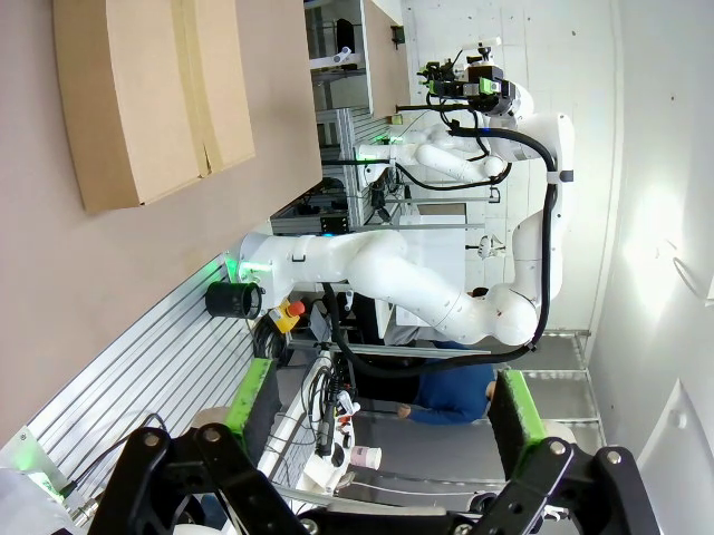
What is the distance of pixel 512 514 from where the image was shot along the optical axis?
0.07m

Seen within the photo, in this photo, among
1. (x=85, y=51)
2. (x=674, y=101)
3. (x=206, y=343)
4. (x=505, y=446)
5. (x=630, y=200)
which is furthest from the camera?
(x=630, y=200)

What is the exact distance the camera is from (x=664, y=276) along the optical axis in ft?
7.77

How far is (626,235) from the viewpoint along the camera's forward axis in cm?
311.8

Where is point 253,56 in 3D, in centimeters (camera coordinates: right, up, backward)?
(-21.8, 45.8, -75.1)

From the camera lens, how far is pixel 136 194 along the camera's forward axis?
0.37m

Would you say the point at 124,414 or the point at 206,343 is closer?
the point at 124,414

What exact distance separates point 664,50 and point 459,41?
5.990 ft

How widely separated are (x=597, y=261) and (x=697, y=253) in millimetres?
1888

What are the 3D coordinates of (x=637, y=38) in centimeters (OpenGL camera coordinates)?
(228.9, 191.8, -231.6)

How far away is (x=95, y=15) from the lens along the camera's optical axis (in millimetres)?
289

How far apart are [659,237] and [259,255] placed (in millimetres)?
2939

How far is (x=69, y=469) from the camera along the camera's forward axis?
17.60 inches

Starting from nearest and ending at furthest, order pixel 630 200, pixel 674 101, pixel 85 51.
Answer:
1. pixel 85 51
2. pixel 674 101
3. pixel 630 200

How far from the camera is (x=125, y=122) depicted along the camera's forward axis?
1.114 feet

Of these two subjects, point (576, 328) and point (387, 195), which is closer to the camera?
point (387, 195)

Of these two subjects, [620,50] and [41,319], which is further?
[620,50]

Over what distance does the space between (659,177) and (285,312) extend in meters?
2.92

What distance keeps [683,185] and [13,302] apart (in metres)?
3.12

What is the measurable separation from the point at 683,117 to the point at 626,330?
1.94 m

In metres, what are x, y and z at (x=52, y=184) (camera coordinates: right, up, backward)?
(-0.335, 0.098, -0.349)

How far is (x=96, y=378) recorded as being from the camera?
1.769ft

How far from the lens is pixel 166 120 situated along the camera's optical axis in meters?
0.40
